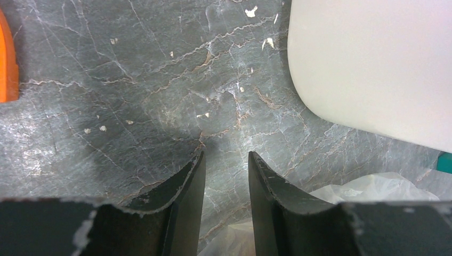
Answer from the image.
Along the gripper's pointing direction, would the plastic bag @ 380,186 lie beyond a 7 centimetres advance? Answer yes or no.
no
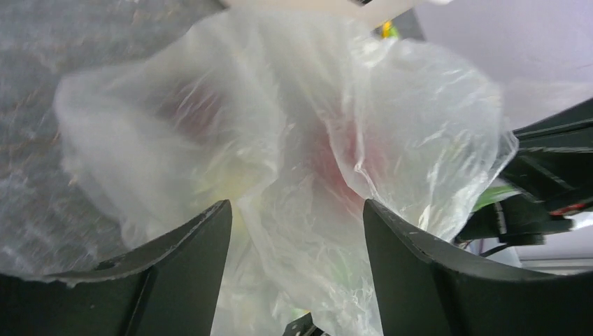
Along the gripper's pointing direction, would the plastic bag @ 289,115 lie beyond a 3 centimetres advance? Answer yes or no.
yes
